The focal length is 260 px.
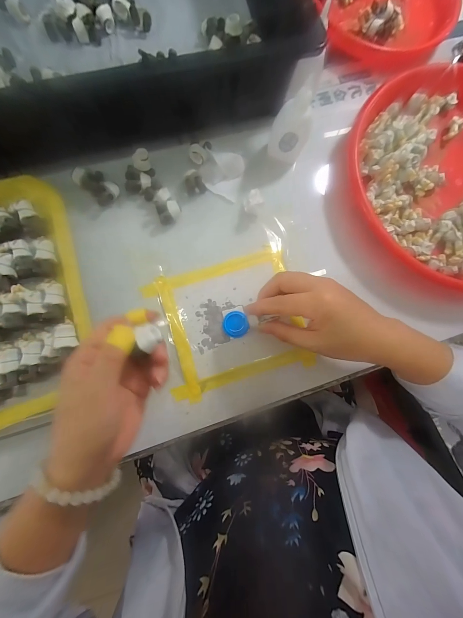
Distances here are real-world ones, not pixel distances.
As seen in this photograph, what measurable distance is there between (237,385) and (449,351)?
21.0 centimetres

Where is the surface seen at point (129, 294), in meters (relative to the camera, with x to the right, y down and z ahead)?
(-0.112, -0.016, 0.284)

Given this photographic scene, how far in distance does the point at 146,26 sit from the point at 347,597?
23.20 inches

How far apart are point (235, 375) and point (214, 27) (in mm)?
431

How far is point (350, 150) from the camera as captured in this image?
0.30 metres

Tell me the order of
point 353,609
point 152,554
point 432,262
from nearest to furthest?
point 353,609, point 152,554, point 432,262

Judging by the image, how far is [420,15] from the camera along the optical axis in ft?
1.26

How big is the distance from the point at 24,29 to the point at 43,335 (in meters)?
0.38

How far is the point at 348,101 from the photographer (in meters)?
0.35

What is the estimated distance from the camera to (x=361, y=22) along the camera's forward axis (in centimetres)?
35.7

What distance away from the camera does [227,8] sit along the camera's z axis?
337mm

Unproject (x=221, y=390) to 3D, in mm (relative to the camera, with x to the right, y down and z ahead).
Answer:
(-11, 92, 290)

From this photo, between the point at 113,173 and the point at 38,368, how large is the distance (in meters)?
0.23

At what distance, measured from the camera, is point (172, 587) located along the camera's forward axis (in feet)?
0.63

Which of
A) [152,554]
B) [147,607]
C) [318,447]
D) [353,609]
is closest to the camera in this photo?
[353,609]

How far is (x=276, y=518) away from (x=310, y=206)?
32.9 cm

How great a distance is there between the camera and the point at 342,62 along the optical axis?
35.9 cm

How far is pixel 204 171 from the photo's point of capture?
0.31 m

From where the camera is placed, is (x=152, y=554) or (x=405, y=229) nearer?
(x=152, y=554)

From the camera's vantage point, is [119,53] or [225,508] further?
[119,53]

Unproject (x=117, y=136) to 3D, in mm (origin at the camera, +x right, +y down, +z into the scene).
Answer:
(-139, -210, 313)

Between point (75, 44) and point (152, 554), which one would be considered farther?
point (75, 44)

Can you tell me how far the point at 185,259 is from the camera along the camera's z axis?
305 mm
